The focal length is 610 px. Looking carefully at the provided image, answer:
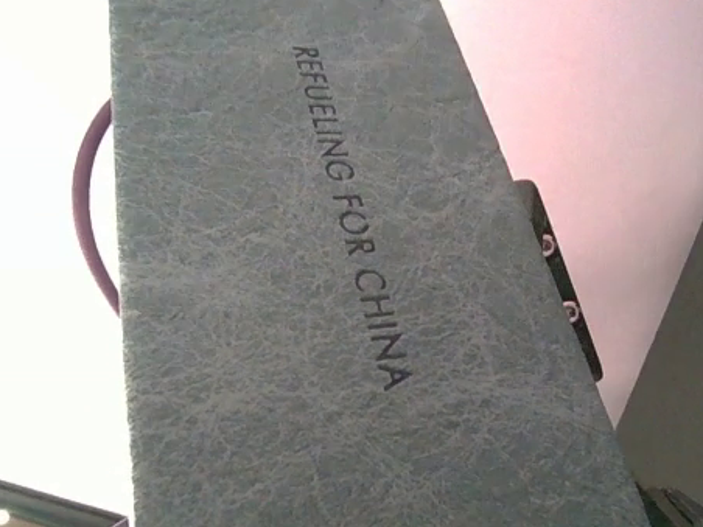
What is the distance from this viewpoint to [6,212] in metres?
0.759

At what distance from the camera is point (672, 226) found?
70.7cm

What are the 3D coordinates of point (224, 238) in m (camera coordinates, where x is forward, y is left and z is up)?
(0.098, 0.020, 0.004)

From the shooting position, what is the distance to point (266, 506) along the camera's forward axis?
7.4 centimetres

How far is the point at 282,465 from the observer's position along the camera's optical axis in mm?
78

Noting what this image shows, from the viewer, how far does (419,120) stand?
122 millimetres

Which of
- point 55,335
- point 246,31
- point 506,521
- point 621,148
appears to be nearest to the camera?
point 506,521

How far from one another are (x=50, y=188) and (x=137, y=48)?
70.5 centimetres

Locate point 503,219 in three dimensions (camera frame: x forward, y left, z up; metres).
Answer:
(0.110, -0.028, 0.008)

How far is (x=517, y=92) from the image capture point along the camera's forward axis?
2.352 feet

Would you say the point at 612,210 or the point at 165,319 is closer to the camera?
the point at 165,319

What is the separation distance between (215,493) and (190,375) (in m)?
0.017

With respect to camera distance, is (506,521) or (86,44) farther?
(86,44)

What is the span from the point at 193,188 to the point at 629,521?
0.084m

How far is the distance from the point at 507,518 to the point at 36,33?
32.15 inches

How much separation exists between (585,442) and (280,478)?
0.146 ft

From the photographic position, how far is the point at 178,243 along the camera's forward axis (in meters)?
0.096

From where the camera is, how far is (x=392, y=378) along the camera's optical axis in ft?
0.285

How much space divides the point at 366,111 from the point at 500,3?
2.198 ft

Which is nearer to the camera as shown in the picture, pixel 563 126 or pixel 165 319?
pixel 165 319

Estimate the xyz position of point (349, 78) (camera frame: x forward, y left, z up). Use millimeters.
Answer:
(125, 0, 37)

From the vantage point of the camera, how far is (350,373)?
86 mm

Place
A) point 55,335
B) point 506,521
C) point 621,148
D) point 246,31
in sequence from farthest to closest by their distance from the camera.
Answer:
point 55,335 > point 621,148 > point 246,31 > point 506,521
